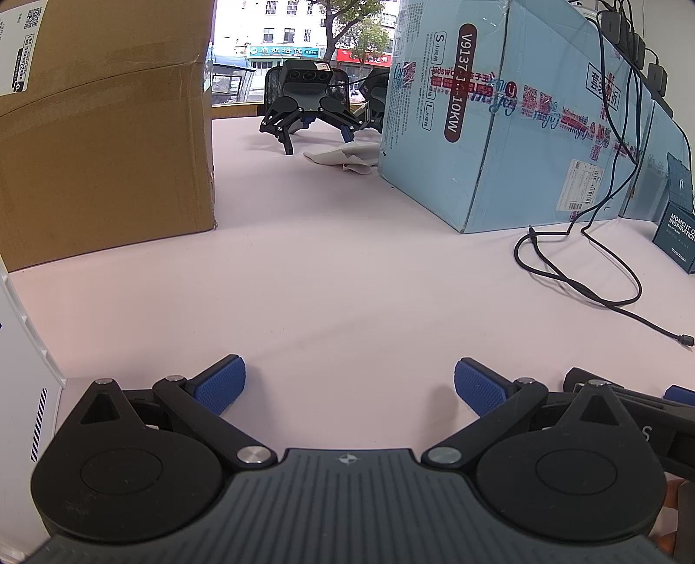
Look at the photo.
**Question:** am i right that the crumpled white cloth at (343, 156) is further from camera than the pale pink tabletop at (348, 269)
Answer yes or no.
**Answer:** yes

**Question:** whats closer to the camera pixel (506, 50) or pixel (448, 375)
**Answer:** pixel (448, 375)

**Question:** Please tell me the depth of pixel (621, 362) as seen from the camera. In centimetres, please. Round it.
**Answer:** 17 cm

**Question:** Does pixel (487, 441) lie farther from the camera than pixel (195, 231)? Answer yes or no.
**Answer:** no

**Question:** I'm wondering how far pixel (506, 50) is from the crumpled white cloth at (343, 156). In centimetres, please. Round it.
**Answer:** 27 cm

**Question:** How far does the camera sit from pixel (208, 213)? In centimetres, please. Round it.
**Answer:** 25 cm

